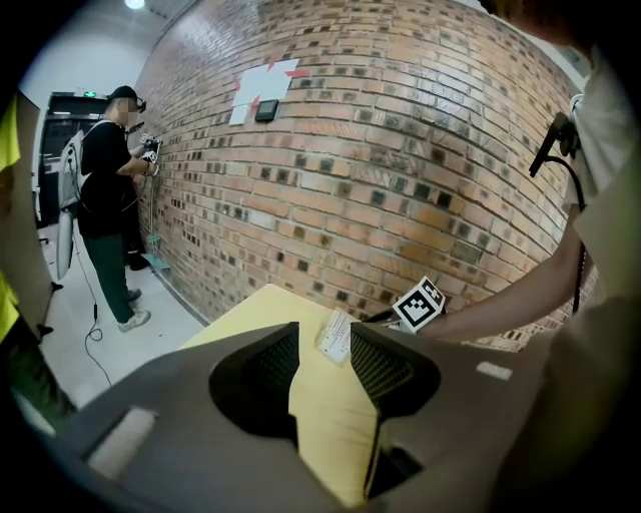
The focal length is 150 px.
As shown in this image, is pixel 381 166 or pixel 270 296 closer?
pixel 381 166

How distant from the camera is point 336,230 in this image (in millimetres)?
492

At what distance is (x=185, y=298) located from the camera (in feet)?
3.32

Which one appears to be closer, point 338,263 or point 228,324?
point 228,324

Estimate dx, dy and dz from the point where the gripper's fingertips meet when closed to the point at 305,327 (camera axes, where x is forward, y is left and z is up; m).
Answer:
(0.359, 0.060, -0.190)

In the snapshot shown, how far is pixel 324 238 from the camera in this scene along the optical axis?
0.51m

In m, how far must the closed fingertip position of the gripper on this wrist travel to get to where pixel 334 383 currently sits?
0.34

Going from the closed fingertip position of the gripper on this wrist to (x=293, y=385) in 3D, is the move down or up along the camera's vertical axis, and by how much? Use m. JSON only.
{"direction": "down", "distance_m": 0.255}

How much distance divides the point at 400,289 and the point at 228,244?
29.85 inches

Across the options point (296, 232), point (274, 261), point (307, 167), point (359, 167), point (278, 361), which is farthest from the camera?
point (274, 261)

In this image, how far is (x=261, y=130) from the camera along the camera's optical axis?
46.2 centimetres

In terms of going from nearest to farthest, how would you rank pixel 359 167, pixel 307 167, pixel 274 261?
pixel 359 167
pixel 307 167
pixel 274 261

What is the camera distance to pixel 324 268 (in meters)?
0.54

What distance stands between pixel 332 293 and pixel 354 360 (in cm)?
47.3

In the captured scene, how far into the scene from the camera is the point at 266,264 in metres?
0.62

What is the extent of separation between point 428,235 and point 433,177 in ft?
0.58

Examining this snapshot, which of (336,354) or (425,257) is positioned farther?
(425,257)

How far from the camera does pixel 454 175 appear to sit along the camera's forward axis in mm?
333

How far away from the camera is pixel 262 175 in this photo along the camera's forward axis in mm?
513

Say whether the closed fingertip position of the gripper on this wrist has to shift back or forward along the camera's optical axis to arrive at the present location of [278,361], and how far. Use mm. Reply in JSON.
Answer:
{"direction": "back", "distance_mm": 38}

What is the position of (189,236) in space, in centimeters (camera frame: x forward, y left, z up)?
(76.0, 81.9, 10.5)

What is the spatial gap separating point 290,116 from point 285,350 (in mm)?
646

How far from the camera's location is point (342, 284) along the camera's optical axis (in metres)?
0.54

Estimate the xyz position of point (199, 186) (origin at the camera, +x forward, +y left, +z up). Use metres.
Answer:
(0.632, 0.644, 0.355)

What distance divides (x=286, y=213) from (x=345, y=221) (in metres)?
0.21

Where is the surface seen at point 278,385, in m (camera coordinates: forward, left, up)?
(0.070, 0.025, -0.077)

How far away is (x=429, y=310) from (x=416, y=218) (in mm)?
290
